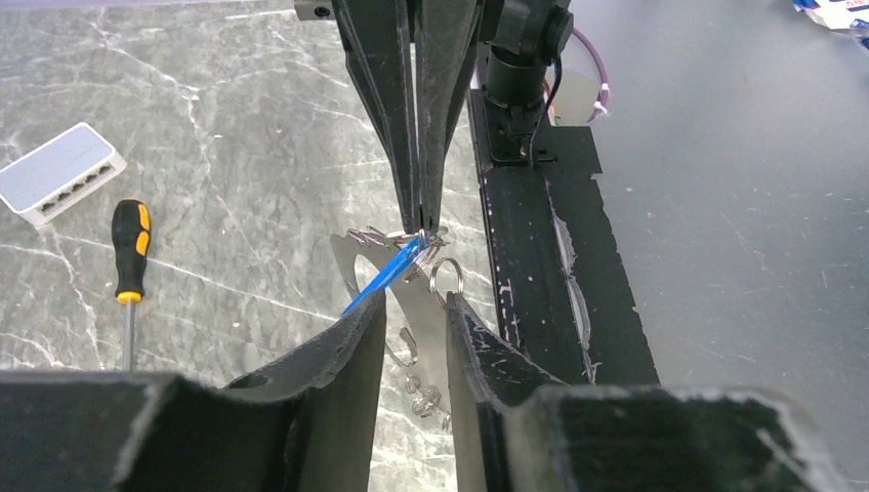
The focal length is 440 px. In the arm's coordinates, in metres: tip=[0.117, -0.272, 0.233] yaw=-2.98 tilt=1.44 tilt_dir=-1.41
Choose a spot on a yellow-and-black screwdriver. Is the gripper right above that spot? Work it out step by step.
Yellow-and-black screwdriver: at (131, 220)
Spot straight below the gripper: (432, 423)
Error right in the picture ≈ -0.275 m
Error up in the picture ≈ 0.166 m
Picture right, in the arm's axes = (cos(yaw), sin(yaw)) = (cos(-2.98), sin(-2.98)) = (-0.987, -0.161)
Picture up, in the arm's axes = (-sin(yaw), cos(yaw)) = (0.161, -0.987)
Move = error right · picture right + error up · picture up = -0.275 · (-0.987, -0.161) + 0.166 · (0.161, -0.987) = (0.298, -0.120) m
Target = tip + move = (0.117, -0.272) + (0.298, -0.120) = (0.415, -0.392) m
Distance to move = √(0.298² + (-0.120)²) = 0.321 m
Lined up (within 0.02 m)? 0.321 ≥ 0.02, so no
